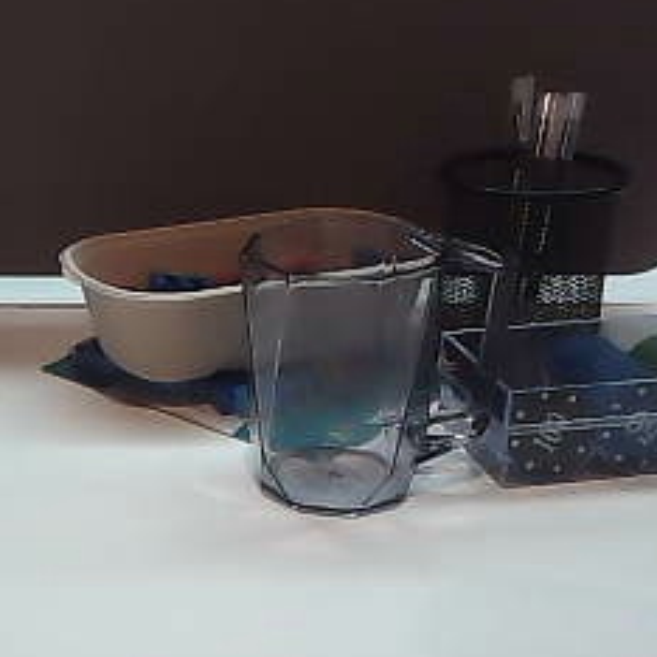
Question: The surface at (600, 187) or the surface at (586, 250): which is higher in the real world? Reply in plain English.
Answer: The one that's higher is the surface at (600, 187).

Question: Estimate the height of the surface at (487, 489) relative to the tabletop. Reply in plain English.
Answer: The surface at (487, 489) is 0 millimeters above the tabletop.

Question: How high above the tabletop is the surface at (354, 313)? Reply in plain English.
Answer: The surface at (354, 313) is 85 millimeters above the tabletop.

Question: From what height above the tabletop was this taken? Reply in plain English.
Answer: The camera is 247 millimeters above the tabletop.

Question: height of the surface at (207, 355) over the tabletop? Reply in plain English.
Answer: Relative to the tabletop, the height of the surface at (207, 355) is 27 millimeters.

